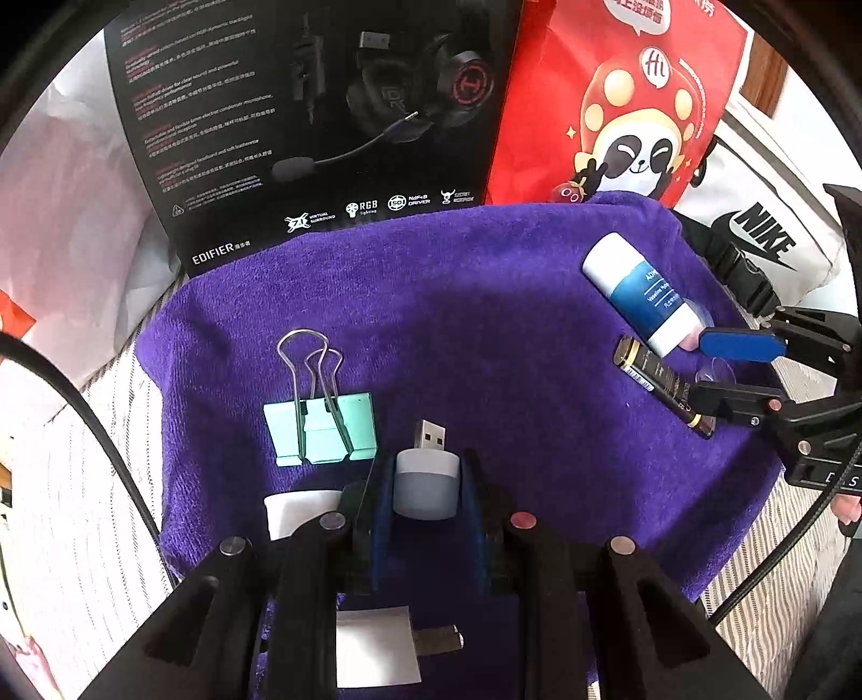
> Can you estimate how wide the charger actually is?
About 2.1 centimetres
